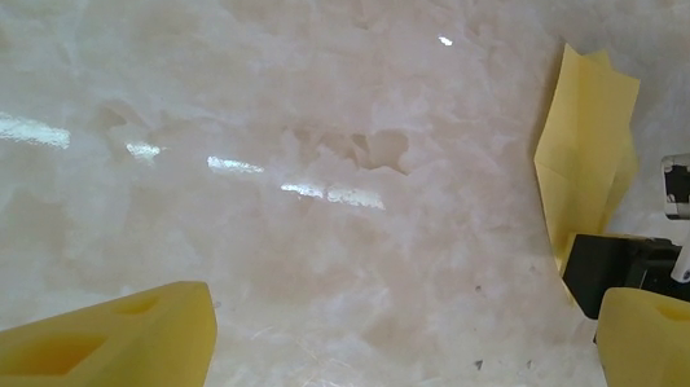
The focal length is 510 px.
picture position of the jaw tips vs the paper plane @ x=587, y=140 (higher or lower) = lower
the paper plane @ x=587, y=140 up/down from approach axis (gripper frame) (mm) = 117 down
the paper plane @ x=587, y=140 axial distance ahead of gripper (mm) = 290
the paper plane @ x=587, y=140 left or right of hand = right
